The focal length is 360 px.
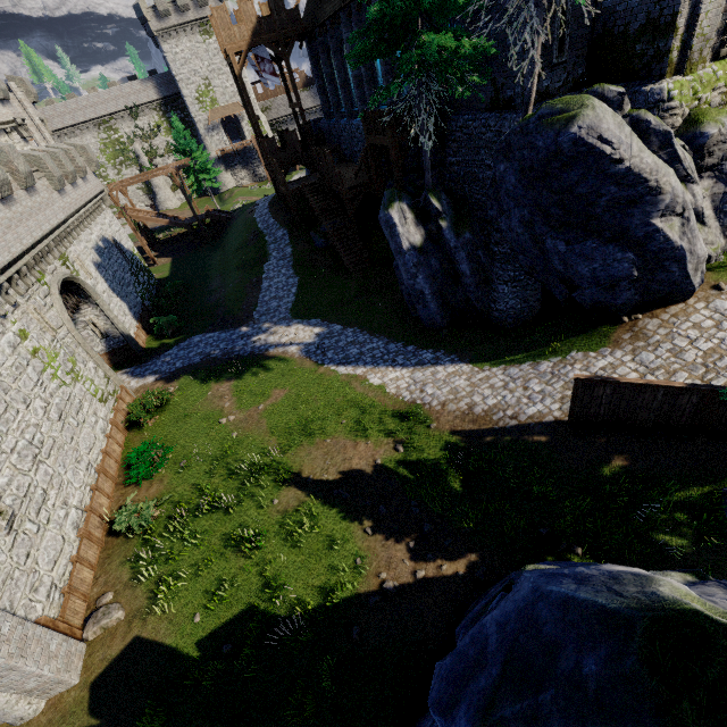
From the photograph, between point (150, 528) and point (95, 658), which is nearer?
point (95, 658)

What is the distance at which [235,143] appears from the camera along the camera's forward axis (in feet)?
188

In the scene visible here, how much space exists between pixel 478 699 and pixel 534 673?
1.27 meters

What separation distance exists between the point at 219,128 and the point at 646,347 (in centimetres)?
6420

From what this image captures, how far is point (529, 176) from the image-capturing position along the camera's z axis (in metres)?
11.3

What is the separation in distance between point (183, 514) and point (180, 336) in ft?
50.4

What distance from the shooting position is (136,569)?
12.0m

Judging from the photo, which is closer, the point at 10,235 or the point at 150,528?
the point at 150,528

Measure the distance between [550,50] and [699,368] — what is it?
1191 cm

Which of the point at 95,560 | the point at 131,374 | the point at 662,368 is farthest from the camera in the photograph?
the point at 131,374

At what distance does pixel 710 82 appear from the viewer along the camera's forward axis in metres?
12.0

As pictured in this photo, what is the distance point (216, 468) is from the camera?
14875mm

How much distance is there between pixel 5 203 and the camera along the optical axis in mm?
16000

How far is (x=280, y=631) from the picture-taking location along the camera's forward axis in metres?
9.65

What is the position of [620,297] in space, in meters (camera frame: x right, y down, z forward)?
(8.58, -2.22, 12.12)

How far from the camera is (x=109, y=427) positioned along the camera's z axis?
17.2 metres

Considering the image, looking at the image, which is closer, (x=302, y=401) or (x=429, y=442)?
(x=429, y=442)

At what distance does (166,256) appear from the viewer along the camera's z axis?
134 ft

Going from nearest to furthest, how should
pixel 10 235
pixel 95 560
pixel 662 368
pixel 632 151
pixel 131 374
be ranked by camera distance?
1. pixel 632 151
2. pixel 662 368
3. pixel 95 560
4. pixel 10 235
5. pixel 131 374

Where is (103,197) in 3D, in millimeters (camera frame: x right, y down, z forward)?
(-21243, -13620, 29750)

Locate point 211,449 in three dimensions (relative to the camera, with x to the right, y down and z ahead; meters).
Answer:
(-6.59, 3.73, 15.80)

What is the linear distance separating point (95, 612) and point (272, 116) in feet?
221

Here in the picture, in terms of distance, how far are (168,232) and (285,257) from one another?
26.5 m
